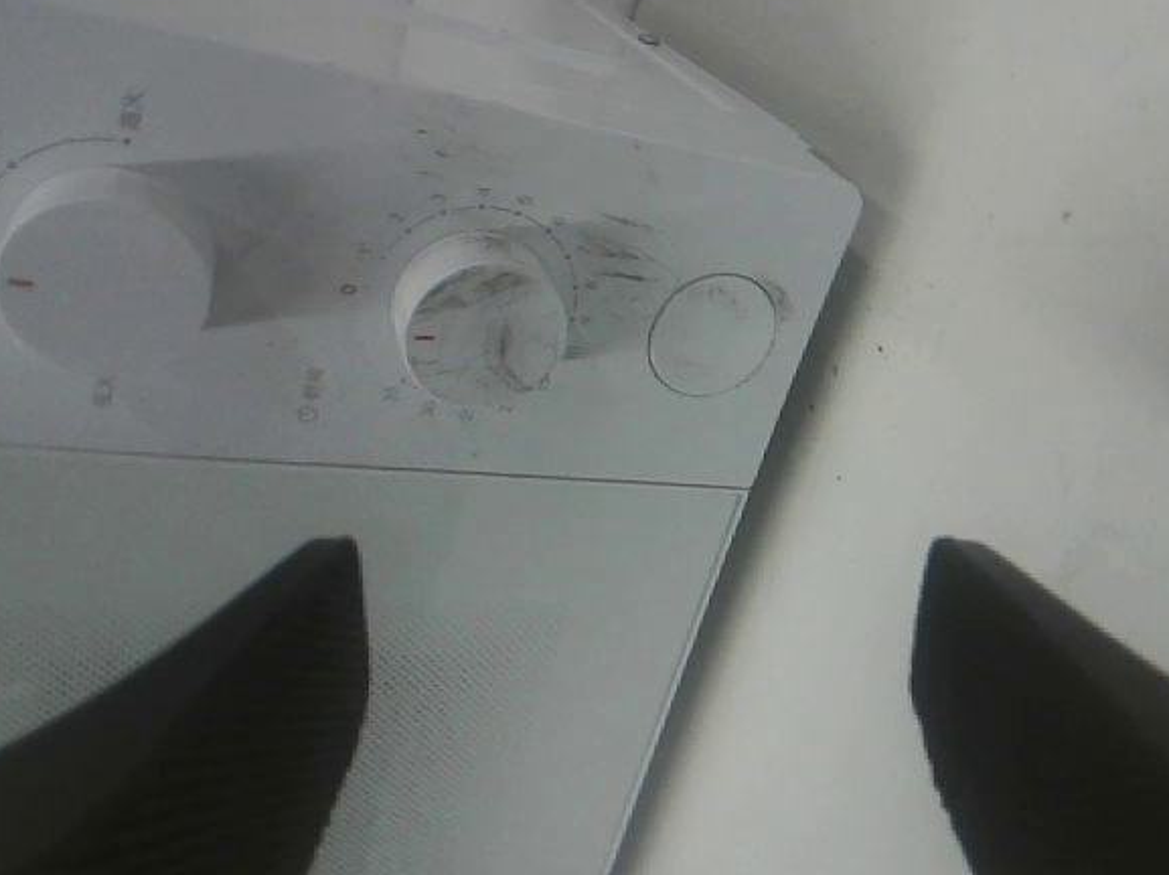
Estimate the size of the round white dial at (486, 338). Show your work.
Actual size ≈ 3.9 cm
Edges: (443, 239), (513, 398)
Size in pixels = √((513 - 443)² + (398 - 239)²) = 174 px
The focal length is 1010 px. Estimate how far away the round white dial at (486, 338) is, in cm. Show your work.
Depth = focal length × actual size / size in pixels = 1010 × 3.9 / 174 = 22.6 cm
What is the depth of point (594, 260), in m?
0.24
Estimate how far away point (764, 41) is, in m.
0.35
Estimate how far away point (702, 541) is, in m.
0.29
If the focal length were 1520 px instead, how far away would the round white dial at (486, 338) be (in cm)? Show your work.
Depth = focal length × actual size / size in pixels = 1520 × 3.9 / 174 = 34.1 cm
